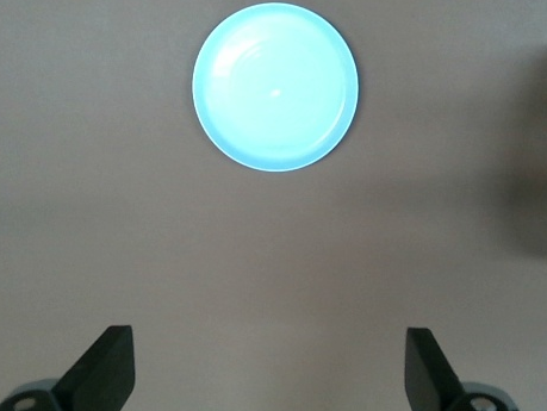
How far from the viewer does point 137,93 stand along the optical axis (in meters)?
0.543

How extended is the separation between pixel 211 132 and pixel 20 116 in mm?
236

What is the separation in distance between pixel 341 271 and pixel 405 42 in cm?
28.4

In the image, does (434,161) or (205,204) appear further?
(205,204)

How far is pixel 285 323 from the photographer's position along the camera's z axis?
61.1cm

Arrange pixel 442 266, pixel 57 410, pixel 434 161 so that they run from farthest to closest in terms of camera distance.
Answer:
pixel 442 266
pixel 434 161
pixel 57 410

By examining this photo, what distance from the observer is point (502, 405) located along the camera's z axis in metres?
0.105

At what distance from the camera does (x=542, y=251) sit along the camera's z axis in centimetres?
55.1

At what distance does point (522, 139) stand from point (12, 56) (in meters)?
0.603

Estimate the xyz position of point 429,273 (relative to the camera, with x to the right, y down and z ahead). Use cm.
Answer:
(19.6, 8.5, 57.3)

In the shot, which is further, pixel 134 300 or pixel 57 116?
pixel 134 300

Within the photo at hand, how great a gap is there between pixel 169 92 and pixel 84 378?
458 millimetres

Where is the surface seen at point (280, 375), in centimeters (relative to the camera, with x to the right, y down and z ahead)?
(1.0, 22.8, 63.4)

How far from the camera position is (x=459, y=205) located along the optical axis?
0.545 meters

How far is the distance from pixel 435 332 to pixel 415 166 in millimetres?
223

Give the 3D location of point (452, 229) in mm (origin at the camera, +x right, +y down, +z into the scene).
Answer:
(218, 29, 554)

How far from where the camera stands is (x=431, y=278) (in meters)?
0.574

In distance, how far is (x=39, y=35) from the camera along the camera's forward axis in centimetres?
53.4

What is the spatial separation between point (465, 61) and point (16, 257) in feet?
1.993

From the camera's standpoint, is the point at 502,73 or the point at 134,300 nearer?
the point at 502,73

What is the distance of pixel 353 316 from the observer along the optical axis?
23.59 inches

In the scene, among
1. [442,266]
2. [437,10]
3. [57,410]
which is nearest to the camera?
[57,410]

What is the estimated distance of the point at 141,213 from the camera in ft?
1.923
